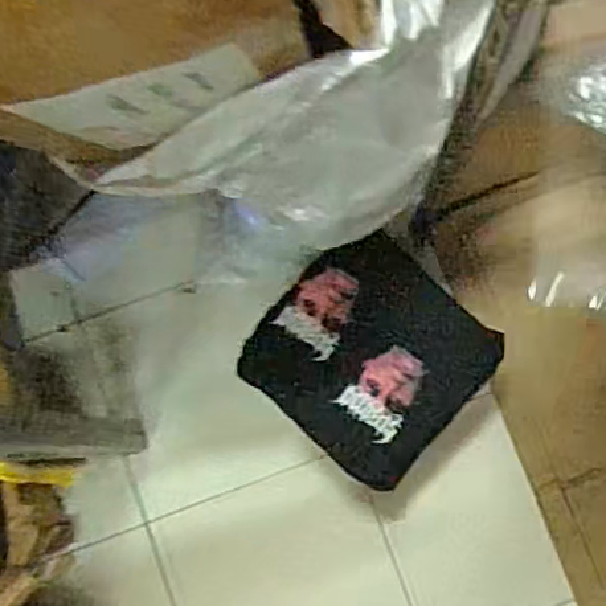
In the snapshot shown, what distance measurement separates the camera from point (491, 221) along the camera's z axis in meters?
1.001

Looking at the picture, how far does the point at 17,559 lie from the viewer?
3.118 feet

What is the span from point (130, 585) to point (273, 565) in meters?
0.195

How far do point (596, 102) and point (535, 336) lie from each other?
0.318 m

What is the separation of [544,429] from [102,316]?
25.49 inches

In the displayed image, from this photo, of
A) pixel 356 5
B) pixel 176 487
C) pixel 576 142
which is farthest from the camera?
pixel 176 487

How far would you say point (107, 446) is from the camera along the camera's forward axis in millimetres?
1054

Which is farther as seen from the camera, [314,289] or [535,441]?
[535,441]

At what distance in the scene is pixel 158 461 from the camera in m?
1.079

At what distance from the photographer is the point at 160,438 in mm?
1086

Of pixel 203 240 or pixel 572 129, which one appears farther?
pixel 203 240

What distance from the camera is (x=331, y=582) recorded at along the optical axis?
1.055 m

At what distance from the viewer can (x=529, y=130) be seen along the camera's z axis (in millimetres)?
965

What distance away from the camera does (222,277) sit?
1102 mm

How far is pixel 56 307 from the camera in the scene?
1099 mm

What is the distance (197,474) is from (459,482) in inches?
14.70

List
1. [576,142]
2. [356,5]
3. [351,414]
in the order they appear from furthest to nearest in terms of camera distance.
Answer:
1. [576,142]
2. [351,414]
3. [356,5]

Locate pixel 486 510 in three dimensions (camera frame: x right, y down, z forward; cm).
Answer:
(26.1, 29.6, 103.8)

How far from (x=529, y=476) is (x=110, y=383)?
0.609 m

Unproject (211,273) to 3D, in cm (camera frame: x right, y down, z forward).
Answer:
(-12.9, -3.9, 110.6)

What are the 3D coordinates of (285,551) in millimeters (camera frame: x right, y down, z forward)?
(-25, 356, 1063)

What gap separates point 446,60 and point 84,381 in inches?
27.41

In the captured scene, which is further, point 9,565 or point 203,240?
point 203,240
